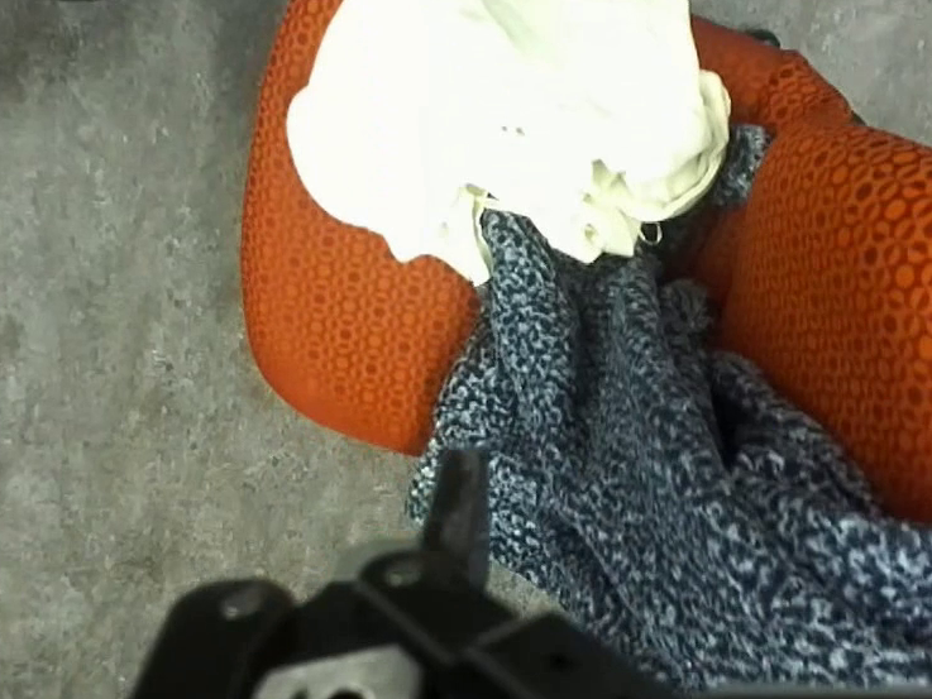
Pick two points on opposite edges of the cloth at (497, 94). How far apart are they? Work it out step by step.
True size ~ 34.9 cm
Edge pixels: (334, 16), (702, 192)
Size in pixels = sqrt((702 - 334)**2 + (192 - 16)**2) = 408 px
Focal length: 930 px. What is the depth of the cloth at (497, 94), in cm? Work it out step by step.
Distance from the camera = focal length * true size / size in pixels = 930 * 34.9 / 408 = 79.6 cm
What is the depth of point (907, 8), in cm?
126.9
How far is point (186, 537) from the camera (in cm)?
170.4
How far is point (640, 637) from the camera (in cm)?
64.2
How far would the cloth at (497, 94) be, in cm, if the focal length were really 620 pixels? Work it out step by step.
Distance from the camera = focal length * true size / size in pixels = 620 * 34.9 / 408 = 53.0 cm
